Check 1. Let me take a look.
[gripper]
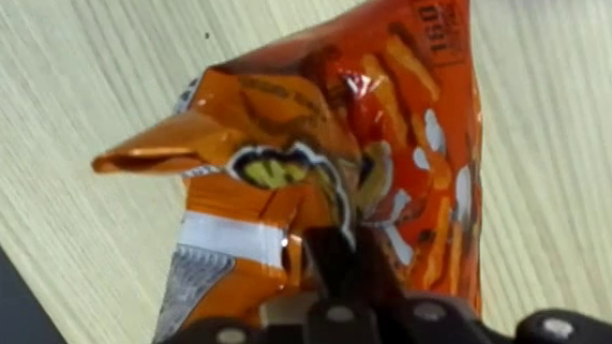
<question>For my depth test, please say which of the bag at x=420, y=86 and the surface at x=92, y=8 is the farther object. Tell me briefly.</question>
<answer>The surface at x=92, y=8 lies farther out.</answer>
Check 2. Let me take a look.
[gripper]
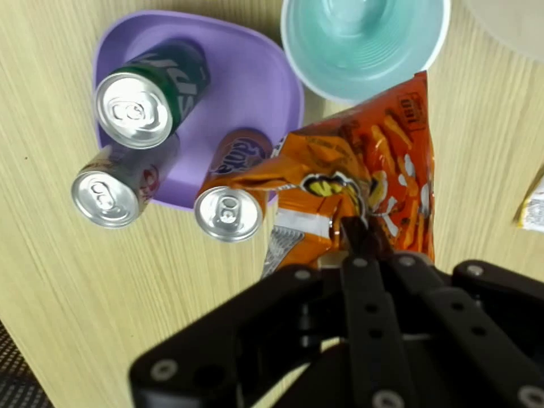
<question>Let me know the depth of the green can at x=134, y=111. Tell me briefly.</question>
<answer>28.1 centimetres.</answer>
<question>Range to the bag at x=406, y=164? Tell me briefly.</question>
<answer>The depth is 17.1 centimetres.</answer>
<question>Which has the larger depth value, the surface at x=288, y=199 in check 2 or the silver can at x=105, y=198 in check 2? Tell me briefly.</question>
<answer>The silver can at x=105, y=198 in check 2.</answer>
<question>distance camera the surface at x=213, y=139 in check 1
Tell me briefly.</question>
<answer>15.6 centimetres, roughly.</answer>
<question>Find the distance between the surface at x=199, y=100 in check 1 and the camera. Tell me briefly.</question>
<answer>Close to 16.4 centimetres.</answer>
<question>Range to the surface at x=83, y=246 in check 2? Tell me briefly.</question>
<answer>About 51.4 centimetres from the camera.</answer>
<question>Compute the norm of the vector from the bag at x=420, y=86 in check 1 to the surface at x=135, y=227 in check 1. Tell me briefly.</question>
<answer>About 24.6 centimetres apart.</answer>
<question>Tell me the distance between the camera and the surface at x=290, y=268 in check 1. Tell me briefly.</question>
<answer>I'd estimate 15.8 centimetres.</answer>
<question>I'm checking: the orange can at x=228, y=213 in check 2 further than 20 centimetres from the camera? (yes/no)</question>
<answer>Yes.</answer>
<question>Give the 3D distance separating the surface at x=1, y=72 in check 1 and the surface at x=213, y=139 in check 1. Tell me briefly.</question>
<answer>Approximately 23.7 centimetres.</answer>
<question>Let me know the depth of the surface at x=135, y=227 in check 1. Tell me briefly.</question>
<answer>It's about 39.5 centimetres away.</answer>
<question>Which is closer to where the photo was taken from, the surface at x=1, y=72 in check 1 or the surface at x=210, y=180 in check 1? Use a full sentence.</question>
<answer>The surface at x=210, y=180 in check 1 is closer to the camera.</answer>
